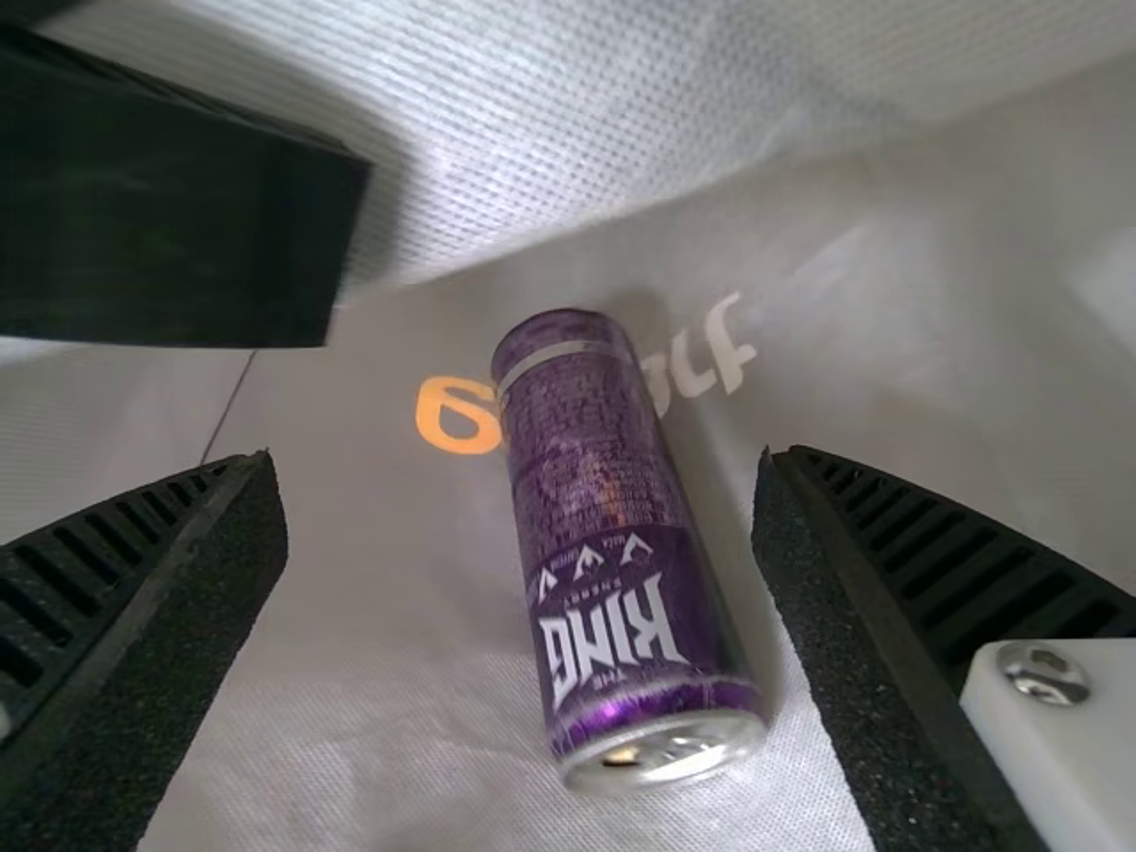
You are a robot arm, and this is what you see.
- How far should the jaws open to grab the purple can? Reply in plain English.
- It measures about 5.0 cm.
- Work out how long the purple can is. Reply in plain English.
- Roughly 15.1 cm.
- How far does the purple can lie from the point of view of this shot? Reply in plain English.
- Close to 18.3 cm.
